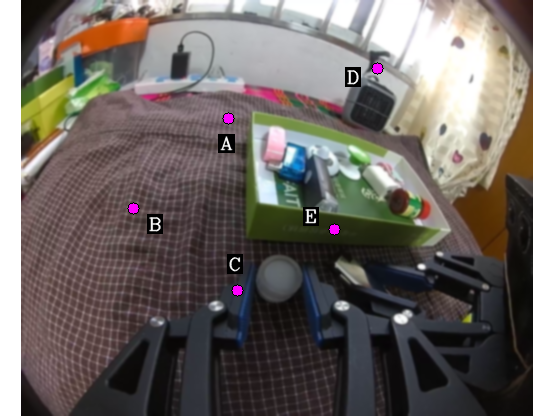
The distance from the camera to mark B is 5 inches.
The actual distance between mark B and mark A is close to 7 inches.
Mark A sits 9 inches from the camera.
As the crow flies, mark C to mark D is 27 inches.
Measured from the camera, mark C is 4 inches away.
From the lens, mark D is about 17 inches away.
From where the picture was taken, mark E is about 5 inches away.
